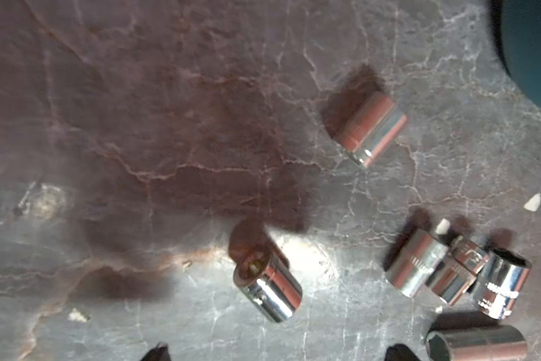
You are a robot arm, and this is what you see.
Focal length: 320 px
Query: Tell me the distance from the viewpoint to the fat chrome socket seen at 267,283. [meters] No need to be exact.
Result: about 0.10 m
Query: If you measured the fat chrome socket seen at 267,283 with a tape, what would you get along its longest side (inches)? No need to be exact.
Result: about 1 in
